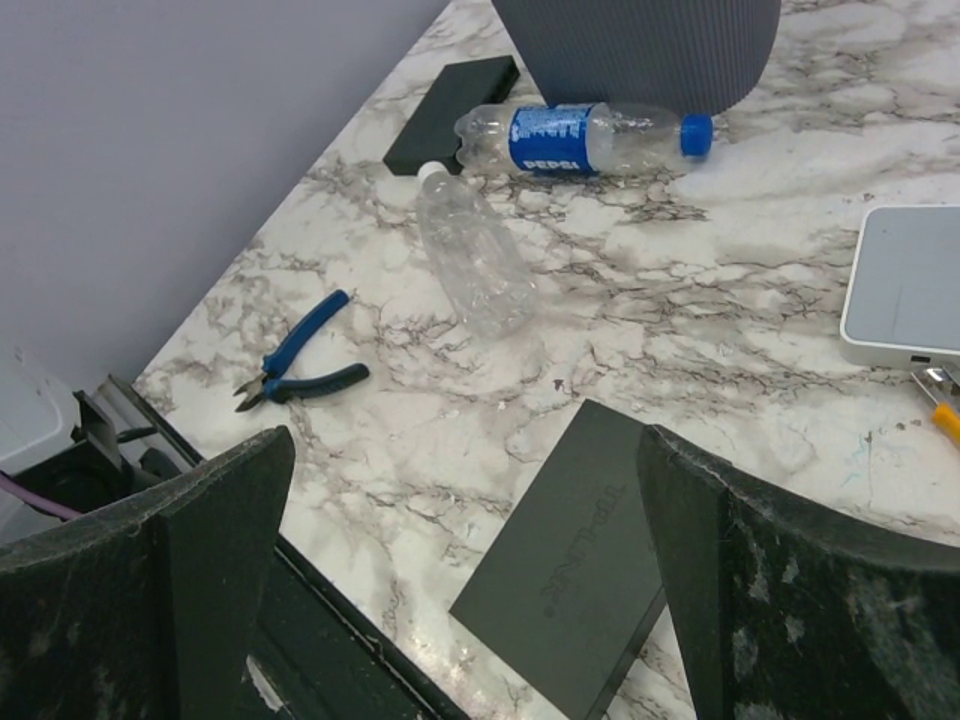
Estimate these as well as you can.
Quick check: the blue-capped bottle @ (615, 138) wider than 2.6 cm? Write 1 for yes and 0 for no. 1
